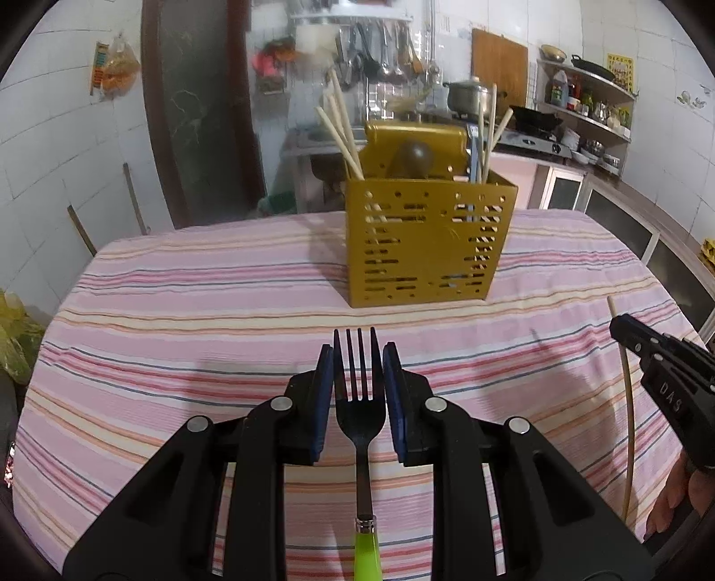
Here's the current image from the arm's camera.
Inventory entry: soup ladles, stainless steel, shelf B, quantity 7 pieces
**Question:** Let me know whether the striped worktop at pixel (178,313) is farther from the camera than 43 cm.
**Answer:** No

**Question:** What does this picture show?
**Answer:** A black gripper holds a fork with a green handle over a table with a striped cloth in a kitchen.

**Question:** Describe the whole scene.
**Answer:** A table covered with a striped cloth stands in a white-tiled kitchen, with a mustard-yellow basket of utensils and sticks on it. In front, a black gripper has a fork between its jaws, and a hand and another black device are visible at the right edge. Behind the table are hanging utensils, a metal pot and shelves of kitchen items.

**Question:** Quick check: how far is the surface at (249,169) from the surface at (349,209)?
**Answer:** ~141.3 cm

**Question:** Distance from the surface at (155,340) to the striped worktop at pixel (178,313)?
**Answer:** ~4.2 cm

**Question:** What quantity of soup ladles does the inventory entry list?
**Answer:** 7 pieces

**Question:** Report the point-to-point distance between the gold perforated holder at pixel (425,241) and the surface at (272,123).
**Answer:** ~135.5 cm

